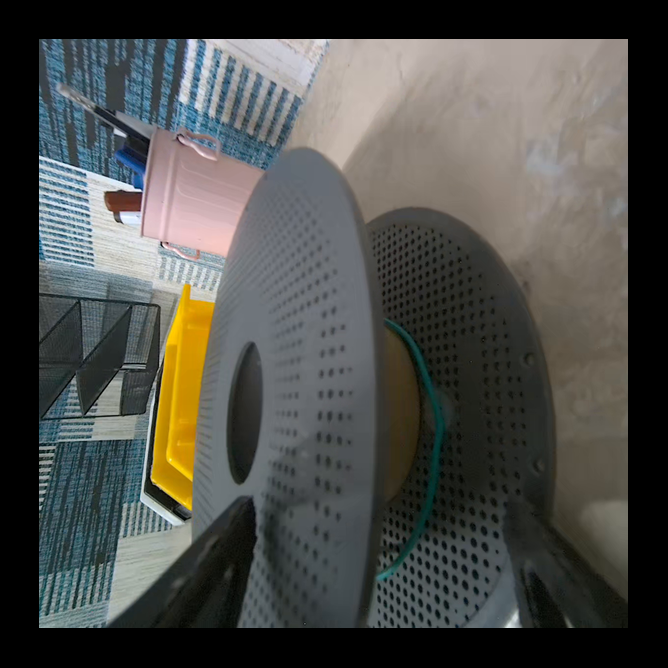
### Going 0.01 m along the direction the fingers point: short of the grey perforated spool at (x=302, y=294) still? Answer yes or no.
Yes

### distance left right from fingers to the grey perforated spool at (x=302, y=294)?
Left: 0.022 m

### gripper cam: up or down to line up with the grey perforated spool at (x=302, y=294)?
Up

